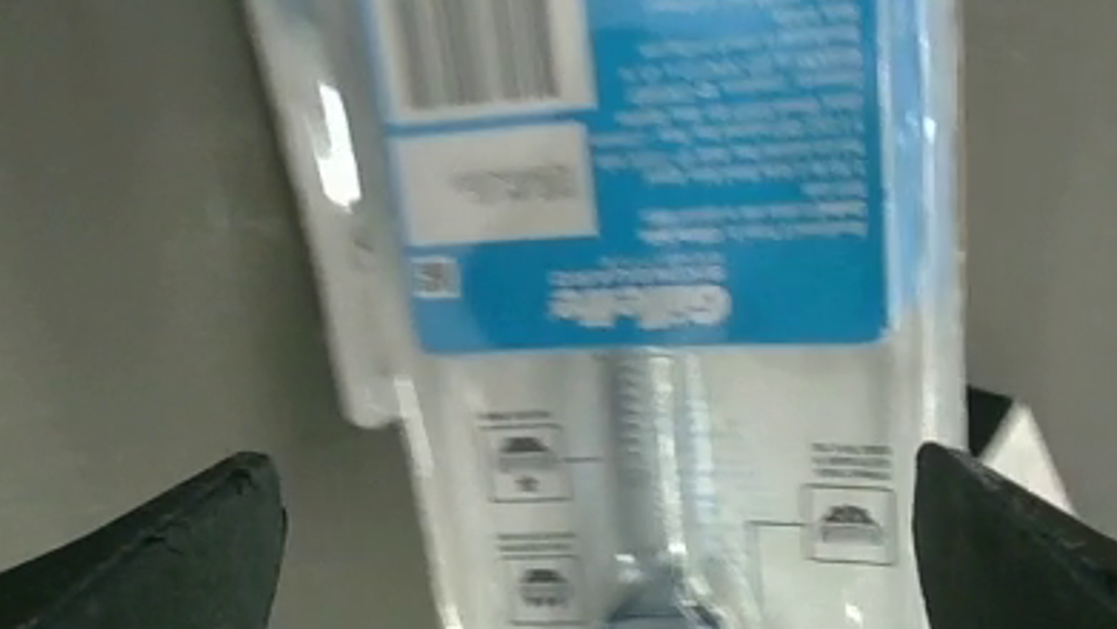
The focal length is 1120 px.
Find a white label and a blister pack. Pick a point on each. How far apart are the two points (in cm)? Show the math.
White label: pixel (518, 181), depth ≈ 17.7 cm
Blister pack: pixel (644, 52), depth ≈ 16.7 cm
Offset across the image ≈ 2.6 cm
Depth offset = 17.7 − 16.7 = 1.0 cm
Straight-line distance = √(offset across the image² + depth offset²) = √(2.6² + 1.0²) = 2.8 cm
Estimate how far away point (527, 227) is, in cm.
17.9
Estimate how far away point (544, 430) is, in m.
0.204
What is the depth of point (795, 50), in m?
0.162
